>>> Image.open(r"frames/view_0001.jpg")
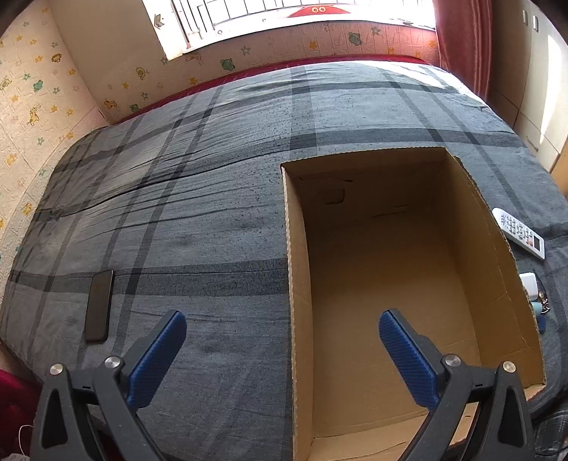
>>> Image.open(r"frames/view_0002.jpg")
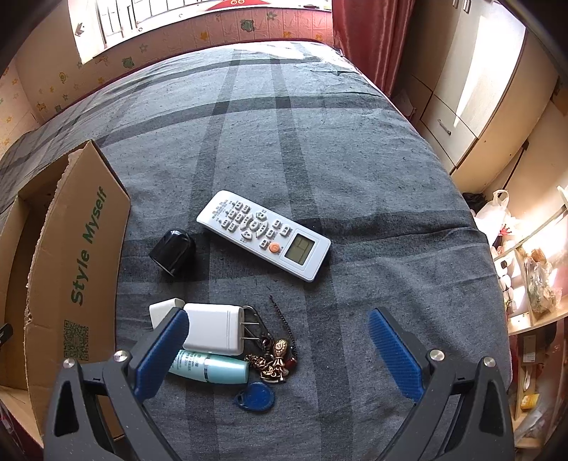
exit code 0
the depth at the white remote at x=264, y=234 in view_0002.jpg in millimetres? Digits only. 207
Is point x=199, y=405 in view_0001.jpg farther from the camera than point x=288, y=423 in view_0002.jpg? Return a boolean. True
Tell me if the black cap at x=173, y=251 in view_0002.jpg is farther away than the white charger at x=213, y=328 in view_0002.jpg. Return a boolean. True
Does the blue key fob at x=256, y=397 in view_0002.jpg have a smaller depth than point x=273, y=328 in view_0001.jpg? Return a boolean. True
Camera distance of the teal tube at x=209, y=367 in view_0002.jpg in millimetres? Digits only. 147
